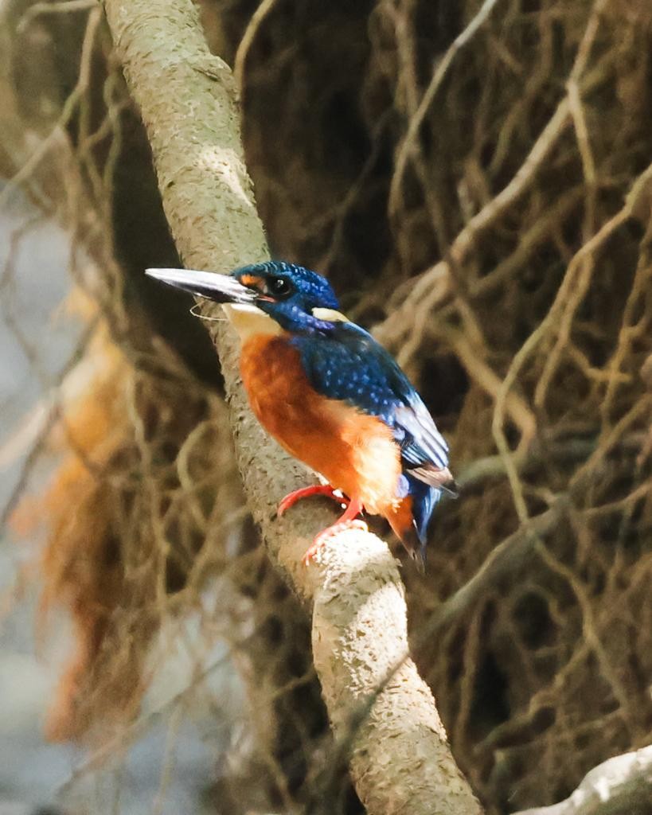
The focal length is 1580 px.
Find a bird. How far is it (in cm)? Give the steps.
Location: (330, 398)
Edge pixels: (235, 271), (425, 554)
Span in pixels = √((425 − 235)² + (554 − 271)²) = 341 px
Real span ≈ 10.0 cm
Depth = focal length × real span ÷ span in pixels = 1580 × 10.0 ÷ 341 = 46.3 cm
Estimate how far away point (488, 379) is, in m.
0.65
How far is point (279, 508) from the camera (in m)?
0.44
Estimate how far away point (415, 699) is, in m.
0.36
